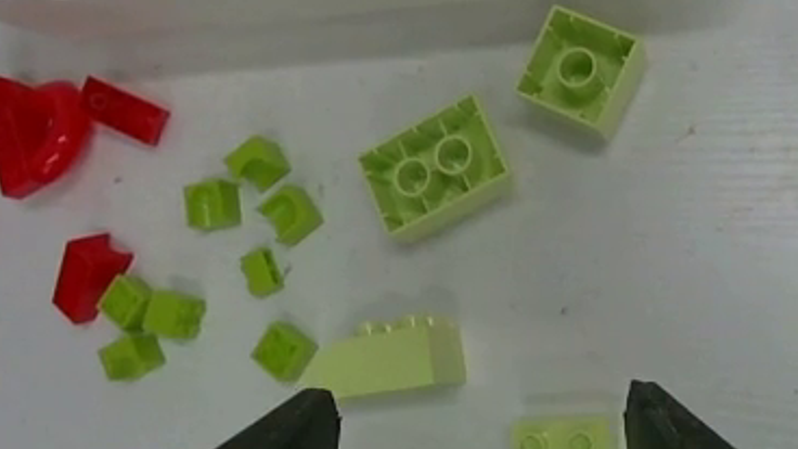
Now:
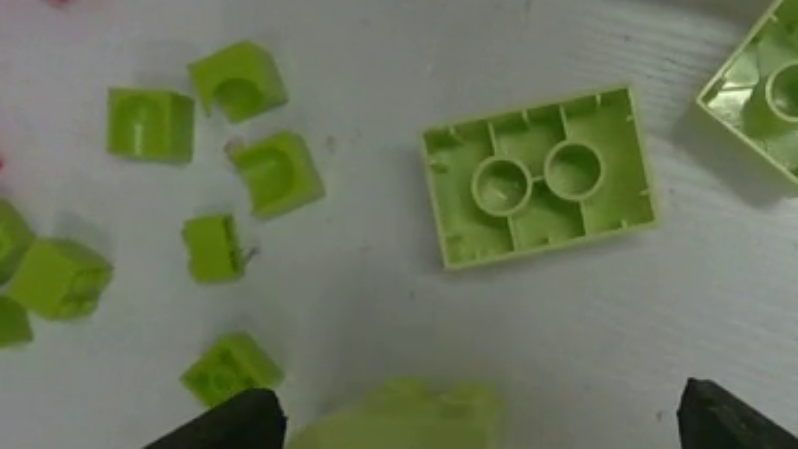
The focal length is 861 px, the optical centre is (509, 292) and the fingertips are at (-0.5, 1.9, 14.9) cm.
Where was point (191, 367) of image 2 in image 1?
[256, 347]
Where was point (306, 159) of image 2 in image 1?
[307, 201]
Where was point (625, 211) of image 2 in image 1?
[487, 170]
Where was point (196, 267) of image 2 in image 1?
[252, 287]
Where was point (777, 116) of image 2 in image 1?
[571, 88]
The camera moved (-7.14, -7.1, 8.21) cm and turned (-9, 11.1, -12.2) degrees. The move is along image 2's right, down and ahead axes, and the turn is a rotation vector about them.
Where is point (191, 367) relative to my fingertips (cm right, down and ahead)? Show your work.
Match in image 1: (256, 347)
Lens distortion: small
Without the rotation = (256, 347) rotated by (9, -11.1, 12.2) degrees = (68, 132)
Parallax in y = 132 - 367 = -235 px
Pixels from centre = 132 - 292 = -160 px
Depth = (focal length * move down - pixels from centre * move ahead) / parallax = (861 * (-7.1) - (-160) * 8.21) / (-235) = (-6113.1 - (-1313.6)) / (-235) = -4799.5 / (-235) = 20.4 cm
Right of the camera = (x - centre x) * depth / focal length = (191 - 509) * 20.4 / 861 = -7.5 cm
Down from the camera = (y - centre y) * depth / focal length = (367 - 292) * 20.4 / 861 = 1.8 cm
Offset = (right, down, depth) - fingertips = (-7.5, 1.8, 20.4) - (-0.5, 1.9, 14.9) = (-7.0, -0.1, 5.5) cm
Between the fingers? no
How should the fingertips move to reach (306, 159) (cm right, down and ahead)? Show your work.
Match in image 1: (307, 201)
Lens distortion: small
Without the rotation = (307, 201) rotated by (9, -11.1, 12.2) degrees = (153, -14)
Parallax in y = -14 - 159 = -173 px
Pixels from centre = -14 - 292 = -306 px
Depth = (focal length * move down - pixels from centre * move ahead) / parallax = (861 * (-7.1) - (-306) * 8.21) / (-173) = (-6113.1 - (-2512.26)) / (-173) = -3600.84 / (-173) = 20.8 cm
Right of the camera = (x - centre x) * depth / focal length = (306 - 509) * 20.8 / 861 = -4.9 cm
Down from the camera = (y - centre y) * depth / focal length = (159 - 292) * 20.8 / 861 = -3.2 cm
Offset = (right, down, depth) - fingertips = (-4.9, -3.2, 20.8) - (-0.5, 1.9, 14.9) = (-4.4, -5.1, 5.9) cm
Between the fingers? no
